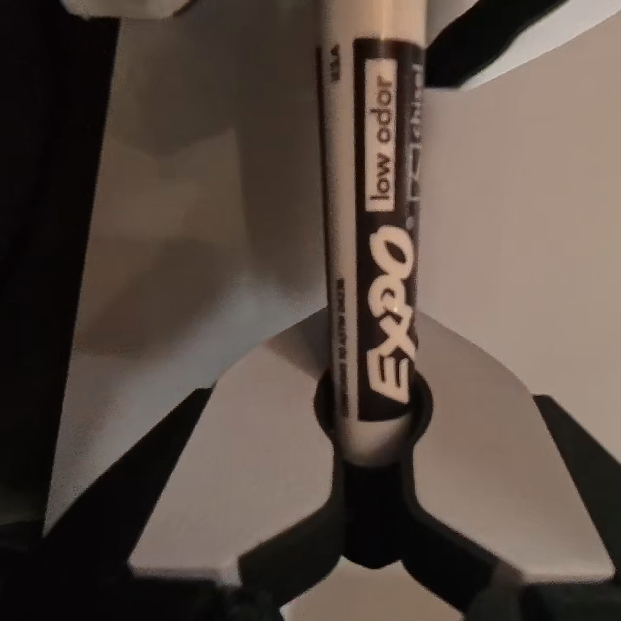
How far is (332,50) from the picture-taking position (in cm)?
7.7

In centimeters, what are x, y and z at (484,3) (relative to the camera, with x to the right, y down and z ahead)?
(4.4, -7.4, 11.7)

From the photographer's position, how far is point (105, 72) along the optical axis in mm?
161

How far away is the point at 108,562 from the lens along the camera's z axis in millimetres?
67

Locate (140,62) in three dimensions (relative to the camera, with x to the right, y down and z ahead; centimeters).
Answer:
(-4.7, -7.2, 15.6)

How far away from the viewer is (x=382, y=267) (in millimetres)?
83

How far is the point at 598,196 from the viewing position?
0.190 m

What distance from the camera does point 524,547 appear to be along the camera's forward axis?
6.2 cm

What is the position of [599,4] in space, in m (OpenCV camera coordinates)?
(0.066, -0.068, 0.104)

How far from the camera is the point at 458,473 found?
0.243 feet

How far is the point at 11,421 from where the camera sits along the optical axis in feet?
0.627

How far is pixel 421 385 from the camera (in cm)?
9.6
